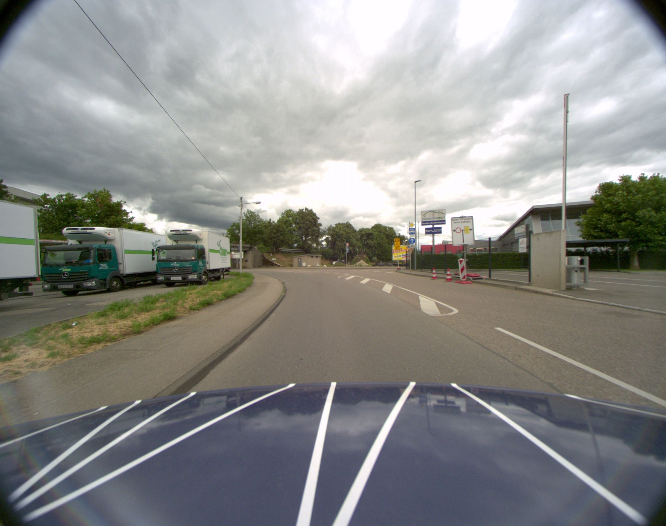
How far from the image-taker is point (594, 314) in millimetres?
6049

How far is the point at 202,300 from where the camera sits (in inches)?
339

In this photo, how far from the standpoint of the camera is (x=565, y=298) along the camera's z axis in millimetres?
7552

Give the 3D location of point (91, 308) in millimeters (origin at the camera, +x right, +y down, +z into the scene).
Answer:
(-8618, 1530, 8286)

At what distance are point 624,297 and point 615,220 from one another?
21.5 metres

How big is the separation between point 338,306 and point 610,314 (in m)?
7.42

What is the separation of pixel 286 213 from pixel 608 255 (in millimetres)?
66021

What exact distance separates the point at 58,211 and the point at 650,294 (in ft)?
201

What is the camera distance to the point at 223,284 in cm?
1438

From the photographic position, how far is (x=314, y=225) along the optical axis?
73.4 metres

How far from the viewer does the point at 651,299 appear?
7047 millimetres

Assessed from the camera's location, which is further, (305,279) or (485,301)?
(305,279)

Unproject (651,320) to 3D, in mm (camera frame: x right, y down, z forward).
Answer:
(7194, 1251, 5309)

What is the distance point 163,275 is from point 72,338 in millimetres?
10106

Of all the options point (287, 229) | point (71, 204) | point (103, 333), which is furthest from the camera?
point (287, 229)

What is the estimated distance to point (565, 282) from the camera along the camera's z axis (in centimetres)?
803

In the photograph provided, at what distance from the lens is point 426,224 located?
136 feet

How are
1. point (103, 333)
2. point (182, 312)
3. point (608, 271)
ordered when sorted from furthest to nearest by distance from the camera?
point (608, 271), point (182, 312), point (103, 333)

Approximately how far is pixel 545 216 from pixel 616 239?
20.2 m

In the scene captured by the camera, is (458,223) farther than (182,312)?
Yes

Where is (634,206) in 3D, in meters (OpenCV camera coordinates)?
(25.68, -5.08, 20.00)

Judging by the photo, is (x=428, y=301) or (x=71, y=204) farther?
(x=71, y=204)

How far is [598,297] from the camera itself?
7472mm
